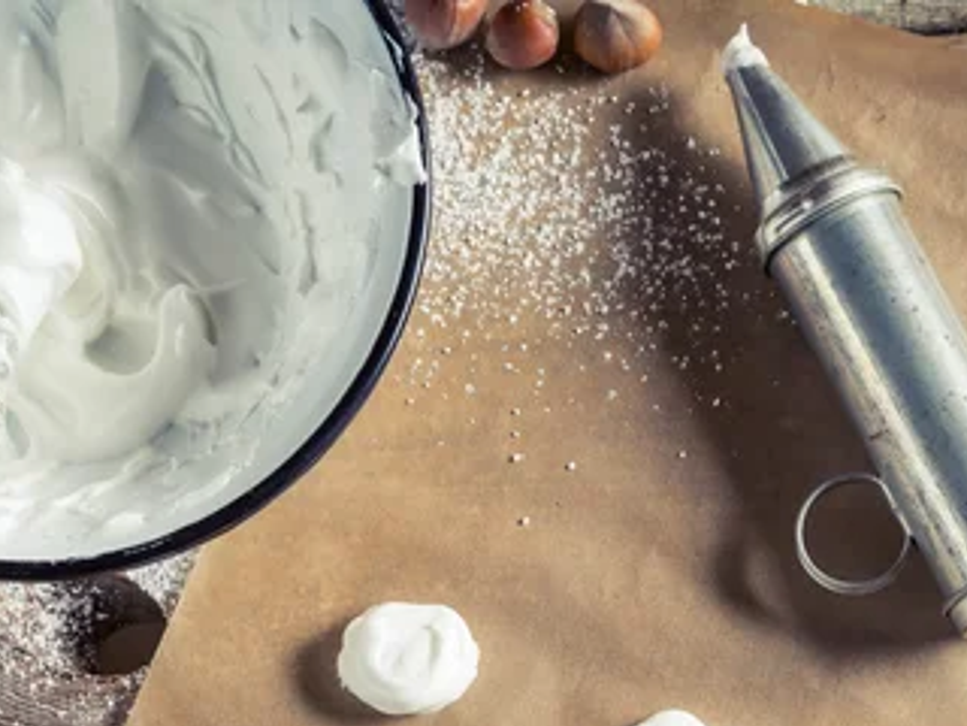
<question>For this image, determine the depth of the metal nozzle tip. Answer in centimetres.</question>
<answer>approximately 74.5 cm</answer>
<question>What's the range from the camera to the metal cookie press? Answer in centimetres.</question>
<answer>approximately 74.1 cm</answer>
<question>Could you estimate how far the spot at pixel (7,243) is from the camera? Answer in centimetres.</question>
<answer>approximately 70.4 cm</answer>
